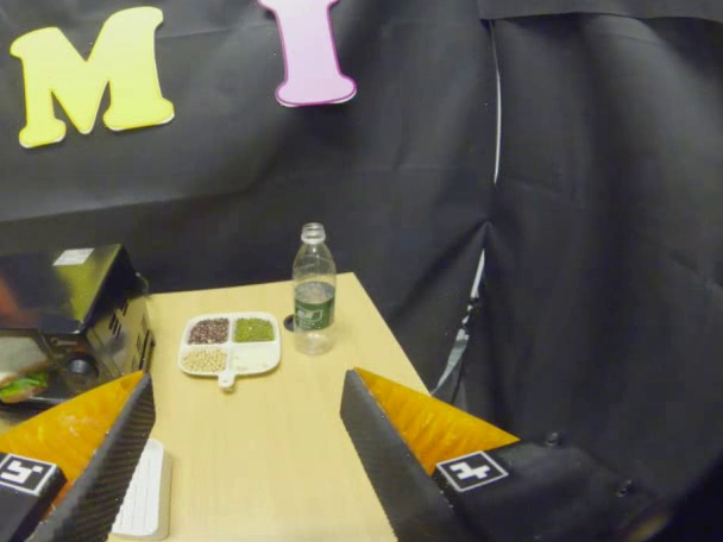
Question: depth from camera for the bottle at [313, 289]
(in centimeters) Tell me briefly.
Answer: The bottle at [313, 289] is at a depth of 51.3 centimeters.

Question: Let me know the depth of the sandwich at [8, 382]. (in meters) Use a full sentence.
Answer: Measured from the camera, the sandwich at [8, 382] is 0.329 meters away.

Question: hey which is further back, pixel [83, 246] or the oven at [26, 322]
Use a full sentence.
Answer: In this photo, of pixel [83, 246] and the oven at [26, 322], the more distant one is pixel [83, 246].

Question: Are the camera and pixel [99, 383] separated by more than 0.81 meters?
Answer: No

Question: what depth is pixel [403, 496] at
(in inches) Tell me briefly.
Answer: Looking through the camera, pixel [403, 496] is about 3.5 inches away.

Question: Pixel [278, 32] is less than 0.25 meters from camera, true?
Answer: No

